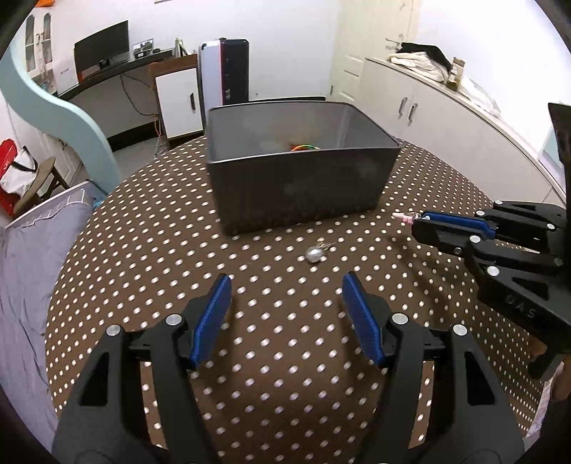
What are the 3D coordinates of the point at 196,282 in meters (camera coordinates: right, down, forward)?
(-0.061, 0.041, 0.136)

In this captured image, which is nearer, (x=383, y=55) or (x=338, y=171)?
(x=338, y=171)

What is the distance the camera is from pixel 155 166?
21.6 centimetres

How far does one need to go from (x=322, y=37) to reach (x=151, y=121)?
71.22 inches

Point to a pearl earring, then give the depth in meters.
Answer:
(315, 254), 0.149 meters

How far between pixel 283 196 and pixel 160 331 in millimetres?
111

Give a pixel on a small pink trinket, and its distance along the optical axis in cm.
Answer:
(403,217), 15.4 cm

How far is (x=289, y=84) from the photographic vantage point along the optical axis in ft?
6.251

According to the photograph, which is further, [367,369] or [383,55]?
[383,55]

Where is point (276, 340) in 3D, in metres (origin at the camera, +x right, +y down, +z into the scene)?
(-0.006, 0.070, 0.116)

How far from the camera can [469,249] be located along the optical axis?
9.3 centimetres

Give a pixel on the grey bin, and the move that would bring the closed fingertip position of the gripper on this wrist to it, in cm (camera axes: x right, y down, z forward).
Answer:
(299, 186), offset (0.9, -5.8, 1.4)

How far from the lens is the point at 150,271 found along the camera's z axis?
13.6 centimetres

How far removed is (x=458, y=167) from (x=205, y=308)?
1.012 m

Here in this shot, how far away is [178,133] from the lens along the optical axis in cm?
128.5

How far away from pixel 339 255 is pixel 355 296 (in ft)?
0.210

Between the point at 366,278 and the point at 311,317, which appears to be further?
the point at 366,278

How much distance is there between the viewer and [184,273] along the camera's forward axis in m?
0.139

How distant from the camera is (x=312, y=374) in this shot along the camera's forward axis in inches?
4.05

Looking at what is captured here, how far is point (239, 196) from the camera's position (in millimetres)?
138

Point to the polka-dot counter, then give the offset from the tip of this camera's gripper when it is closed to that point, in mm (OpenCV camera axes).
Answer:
(143,250), offset (-113, -12, 16)
